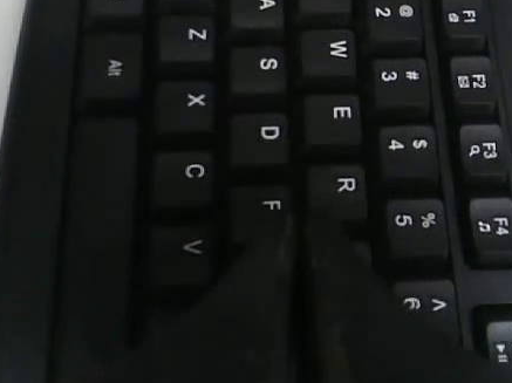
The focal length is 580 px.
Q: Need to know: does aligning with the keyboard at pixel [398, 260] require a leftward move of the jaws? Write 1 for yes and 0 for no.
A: 0
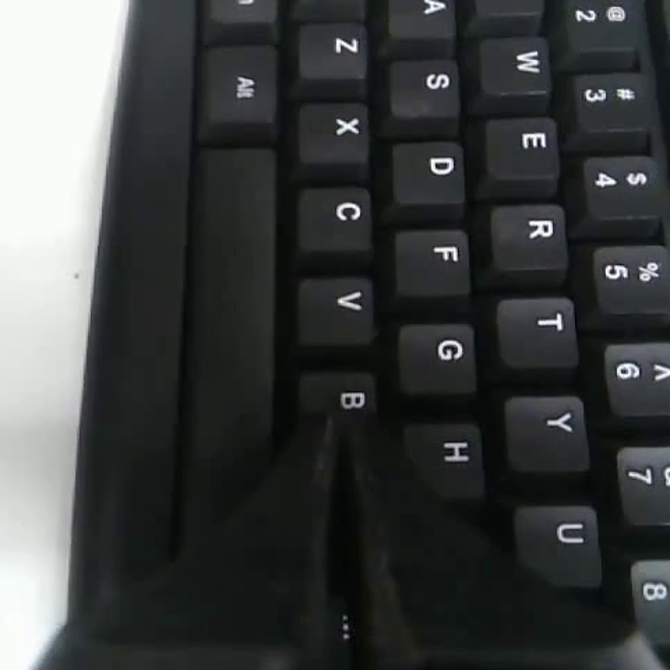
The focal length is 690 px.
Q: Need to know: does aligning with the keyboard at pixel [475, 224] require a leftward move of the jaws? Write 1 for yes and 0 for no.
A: 0
